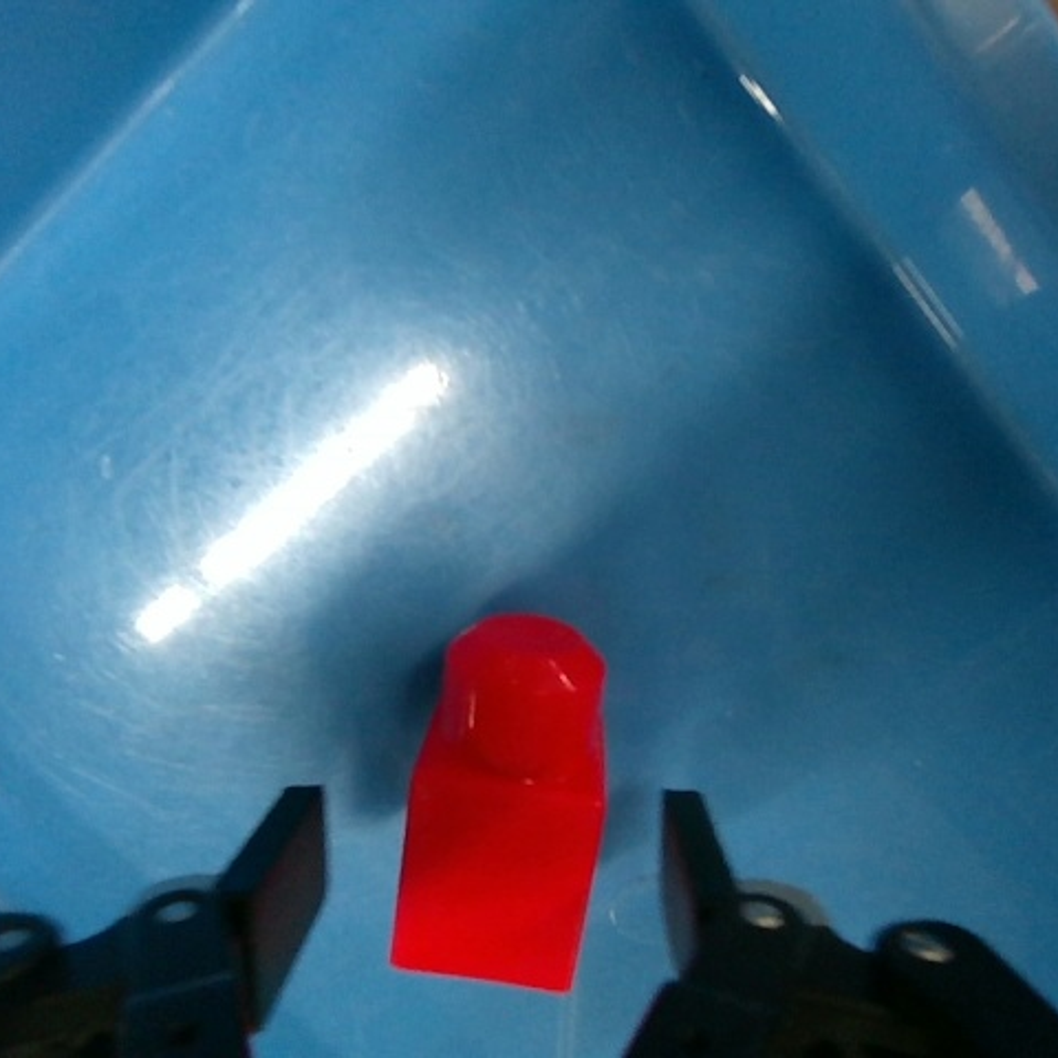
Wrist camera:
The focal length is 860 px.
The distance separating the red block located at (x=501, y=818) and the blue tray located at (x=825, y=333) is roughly 9.6 centimetres.
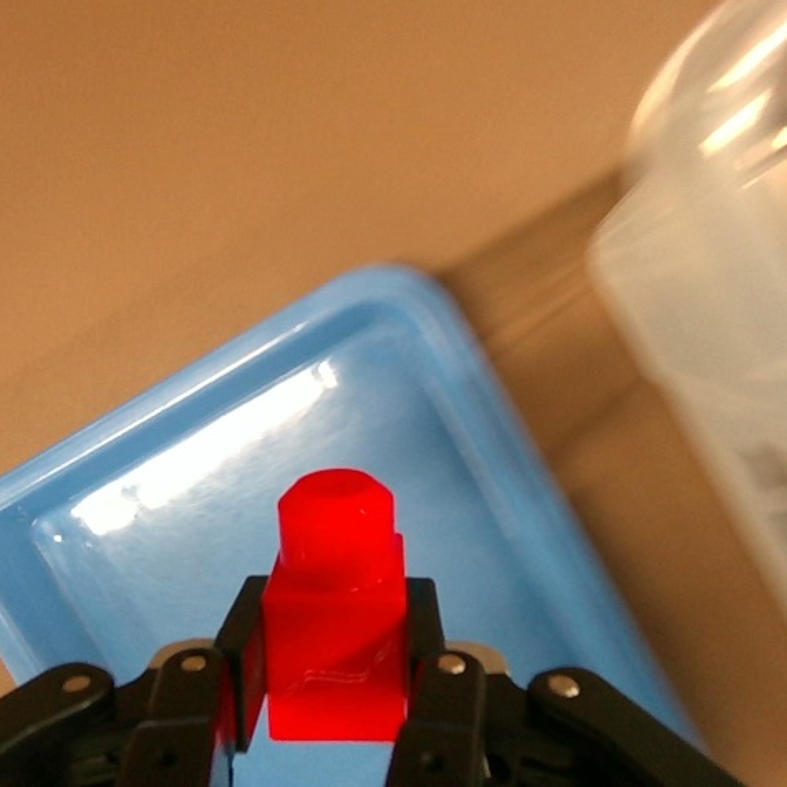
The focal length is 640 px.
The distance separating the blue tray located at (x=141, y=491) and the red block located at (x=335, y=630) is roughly 21.9 centimetres.
